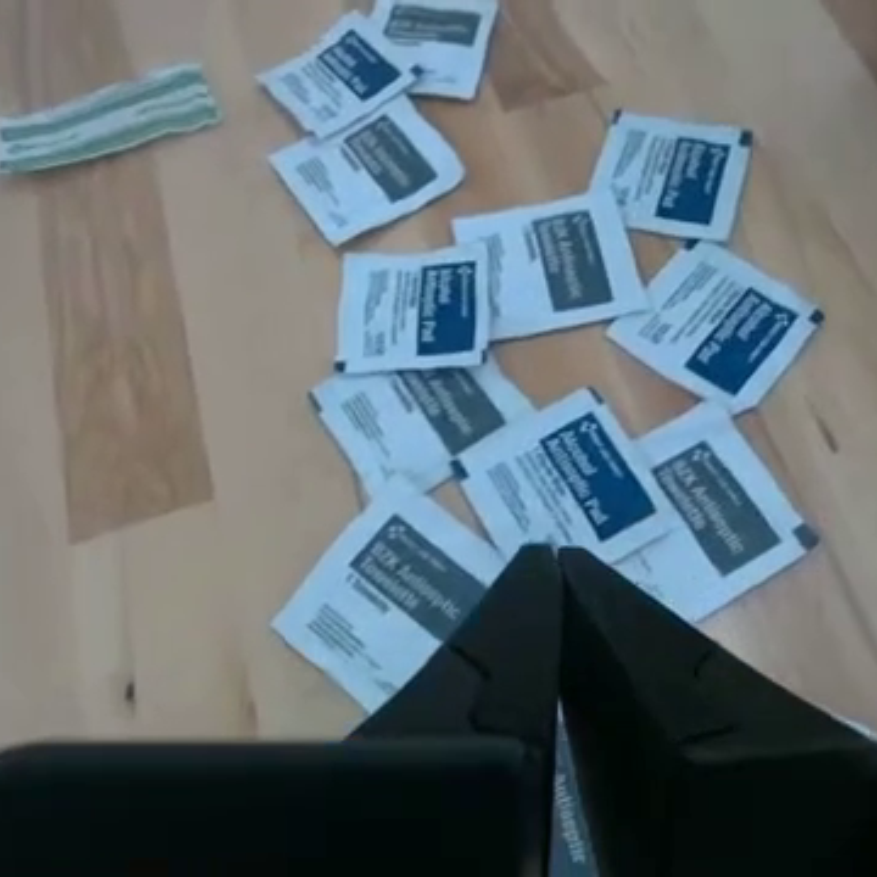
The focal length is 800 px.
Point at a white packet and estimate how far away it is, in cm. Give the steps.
Position in the image: (719, 337)
Edge pixels: (654, 281), (784, 372)
Apparent span = sqrt((784 - 654)^2 + (372 - 281)^2) = 159 px
Actual span: about 5.0 cm
Depth = focal length * actual span / apparent span = 800 * 5.0 / 159 = 25.2 cm
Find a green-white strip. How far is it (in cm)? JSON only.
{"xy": [142, 110], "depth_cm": 30.4}
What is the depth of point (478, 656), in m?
0.072
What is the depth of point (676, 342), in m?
0.251
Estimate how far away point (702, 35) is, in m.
0.303
